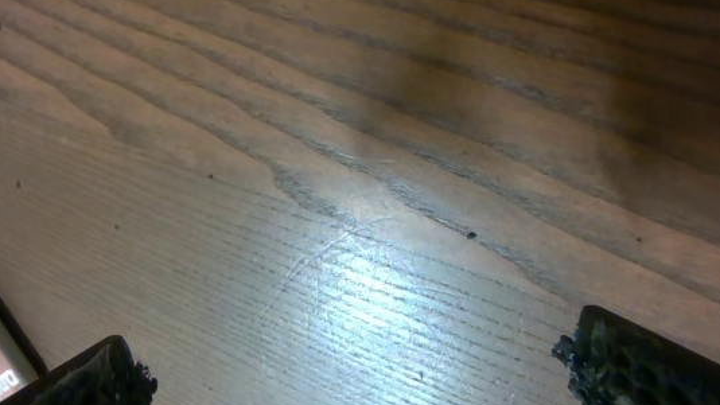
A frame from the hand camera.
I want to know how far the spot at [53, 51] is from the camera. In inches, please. Around 7.1 in.
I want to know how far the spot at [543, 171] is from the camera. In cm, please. Roughly 13.6 cm.
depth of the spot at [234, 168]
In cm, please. About 16.8 cm.
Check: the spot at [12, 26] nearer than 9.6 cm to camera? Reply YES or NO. NO
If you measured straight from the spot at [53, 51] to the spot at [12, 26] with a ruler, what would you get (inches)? Estimated: 1.0 in.
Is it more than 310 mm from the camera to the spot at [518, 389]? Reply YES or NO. NO
